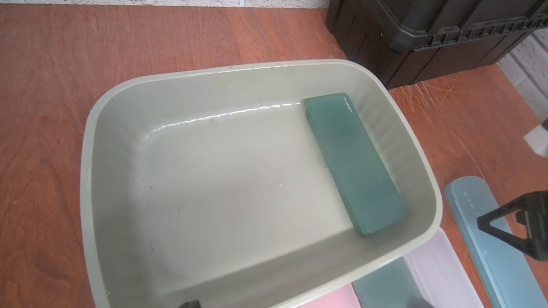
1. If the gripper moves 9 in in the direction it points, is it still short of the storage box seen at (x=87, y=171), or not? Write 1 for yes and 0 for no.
0
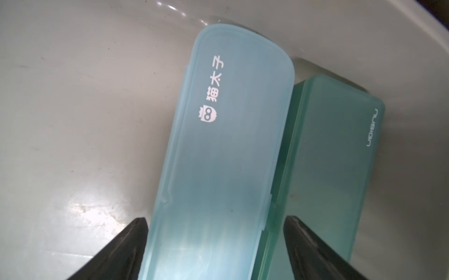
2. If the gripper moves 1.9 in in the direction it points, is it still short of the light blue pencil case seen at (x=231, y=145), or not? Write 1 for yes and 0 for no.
0
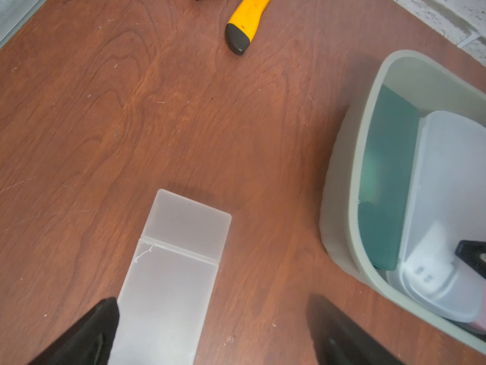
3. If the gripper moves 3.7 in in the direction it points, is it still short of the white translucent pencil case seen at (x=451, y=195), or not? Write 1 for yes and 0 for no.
1
